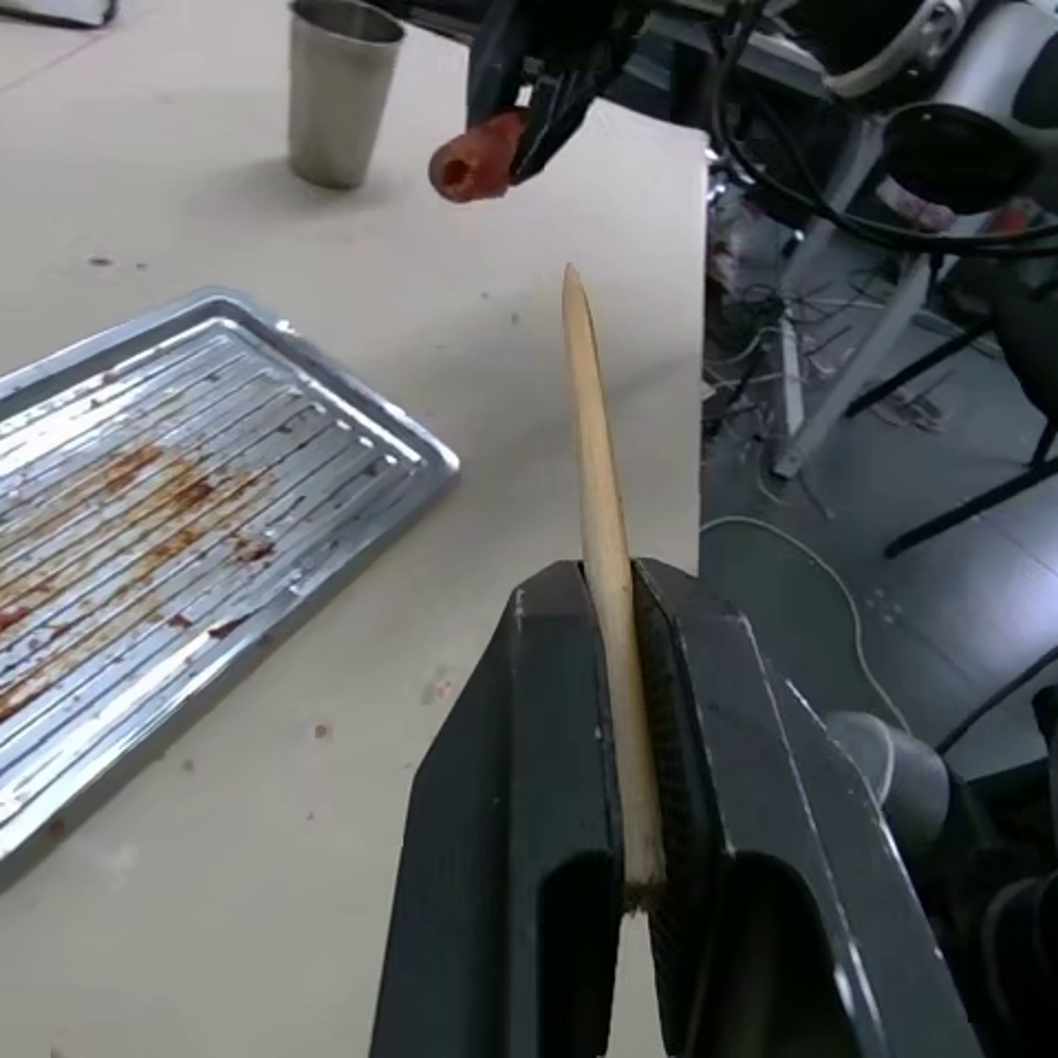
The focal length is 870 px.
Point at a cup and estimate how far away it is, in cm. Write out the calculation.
Pixel: (342, 89)
Opposite edges: (290, 94), (387, 96)
Apparent span = sqrt((387 - 290)^2 + (96 - 94)^2) = 97 px
True span: about 5.1 cm
Depth = focal length * true span / apparent span = 870 * 5.1 / 97 = 45.7 cm
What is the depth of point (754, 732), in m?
0.07
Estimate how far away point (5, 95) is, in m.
0.45
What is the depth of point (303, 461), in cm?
32.8
